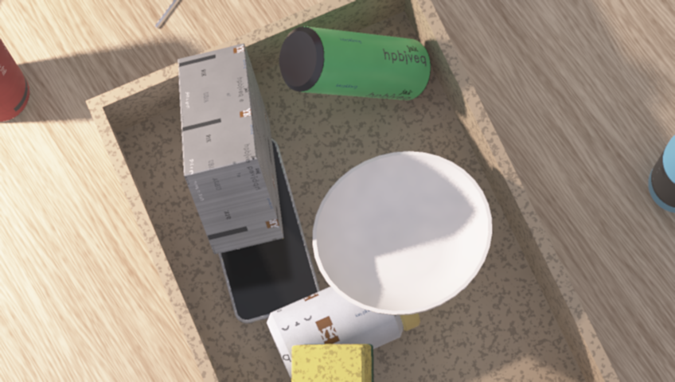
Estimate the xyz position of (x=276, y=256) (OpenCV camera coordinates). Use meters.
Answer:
(-0.052, 0.056, 1.330)

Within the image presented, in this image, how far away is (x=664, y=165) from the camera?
1280 mm

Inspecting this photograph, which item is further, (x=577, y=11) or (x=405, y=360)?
(x=577, y=11)

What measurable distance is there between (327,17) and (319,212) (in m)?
0.177

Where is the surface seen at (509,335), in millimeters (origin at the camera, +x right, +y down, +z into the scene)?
(145, 122, 1316)

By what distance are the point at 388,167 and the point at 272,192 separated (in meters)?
0.105

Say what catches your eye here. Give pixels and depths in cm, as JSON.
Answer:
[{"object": "bowl", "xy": [402, 233], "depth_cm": 128.5}]

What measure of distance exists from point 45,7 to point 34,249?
22.4 centimetres

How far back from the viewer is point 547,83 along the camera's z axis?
1378mm

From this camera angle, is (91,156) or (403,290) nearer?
(403,290)

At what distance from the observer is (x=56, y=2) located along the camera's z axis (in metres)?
1.408

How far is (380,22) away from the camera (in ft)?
4.572

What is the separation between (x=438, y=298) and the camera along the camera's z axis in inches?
48.63

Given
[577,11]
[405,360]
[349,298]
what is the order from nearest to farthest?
[349,298] → [405,360] → [577,11]

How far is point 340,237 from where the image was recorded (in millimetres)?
1281

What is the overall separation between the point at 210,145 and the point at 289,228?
14.9cm

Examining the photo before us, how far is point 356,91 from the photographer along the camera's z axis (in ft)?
4.243

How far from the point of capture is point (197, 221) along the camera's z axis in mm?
1348
